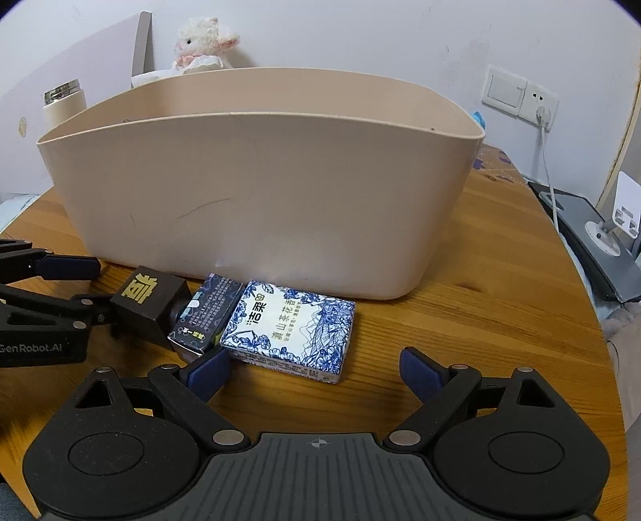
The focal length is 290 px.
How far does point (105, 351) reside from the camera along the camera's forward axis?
15.4 centimetres

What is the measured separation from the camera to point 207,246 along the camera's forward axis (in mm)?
160

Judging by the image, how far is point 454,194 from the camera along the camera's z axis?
5.16 inches

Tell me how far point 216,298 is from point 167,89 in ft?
0.868

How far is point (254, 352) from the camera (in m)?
0.144

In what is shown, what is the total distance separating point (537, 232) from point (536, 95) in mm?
391

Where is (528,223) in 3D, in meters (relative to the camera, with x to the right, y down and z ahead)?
(0.258, -0.072, 0.298)

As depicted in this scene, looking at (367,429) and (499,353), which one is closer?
(367,429)

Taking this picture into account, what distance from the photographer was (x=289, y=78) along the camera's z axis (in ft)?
0.825

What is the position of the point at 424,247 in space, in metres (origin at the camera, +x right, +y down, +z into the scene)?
(0.057, -0.018, 0.154)

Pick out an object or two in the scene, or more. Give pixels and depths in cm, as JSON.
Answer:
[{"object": "beige bin", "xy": [261, 192], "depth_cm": 12.9}, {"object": "blue-white tissue pack", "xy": [291, 331], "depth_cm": 15.1}, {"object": "dark carton", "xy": [206, 313], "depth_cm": 15.5}, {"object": "brown cube", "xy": [150, 307], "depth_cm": 14.6}]

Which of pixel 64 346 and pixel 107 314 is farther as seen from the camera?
pixel 107 314

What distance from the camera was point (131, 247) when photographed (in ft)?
0.567

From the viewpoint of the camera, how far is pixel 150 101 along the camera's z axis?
24.6 cm

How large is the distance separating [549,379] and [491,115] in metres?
0.557

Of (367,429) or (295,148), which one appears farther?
(367,429)

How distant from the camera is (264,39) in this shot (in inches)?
18.71

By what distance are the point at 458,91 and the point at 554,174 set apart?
29.9 cm
